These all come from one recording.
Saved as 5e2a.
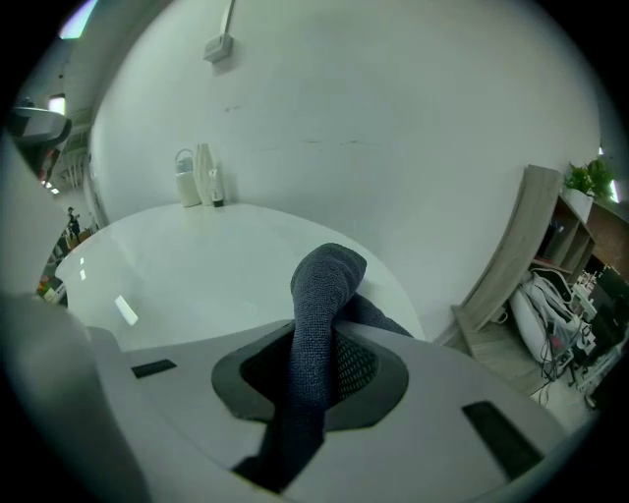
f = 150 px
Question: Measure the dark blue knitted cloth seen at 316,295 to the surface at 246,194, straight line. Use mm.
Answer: 486 mm

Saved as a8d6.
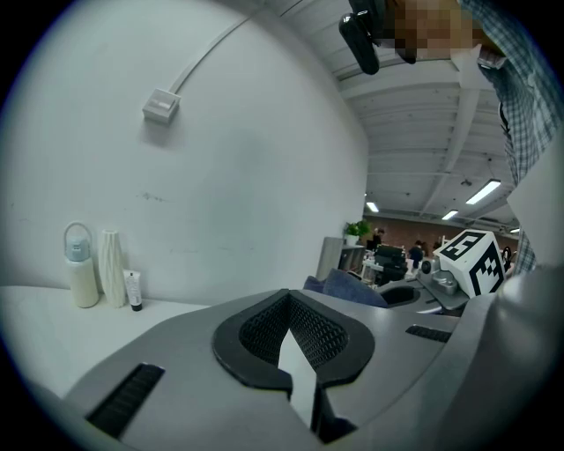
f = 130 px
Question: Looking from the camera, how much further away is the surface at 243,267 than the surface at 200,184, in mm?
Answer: 154 mm

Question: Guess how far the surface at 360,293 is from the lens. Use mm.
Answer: 132 mm

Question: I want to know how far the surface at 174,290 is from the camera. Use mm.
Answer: 344 mm

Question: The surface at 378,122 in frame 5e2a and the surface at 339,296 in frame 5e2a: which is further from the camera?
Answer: The surface at 378,122 in frame 5e2a

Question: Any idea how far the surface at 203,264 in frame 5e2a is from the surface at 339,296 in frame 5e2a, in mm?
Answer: 197 mm

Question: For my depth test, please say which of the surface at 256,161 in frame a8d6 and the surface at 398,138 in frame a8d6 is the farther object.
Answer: The surface at 398,138 in frame a8d6

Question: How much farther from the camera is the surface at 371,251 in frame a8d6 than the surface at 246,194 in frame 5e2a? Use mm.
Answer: 2979 mm

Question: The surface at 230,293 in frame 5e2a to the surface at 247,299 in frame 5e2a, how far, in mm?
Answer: 23 mm

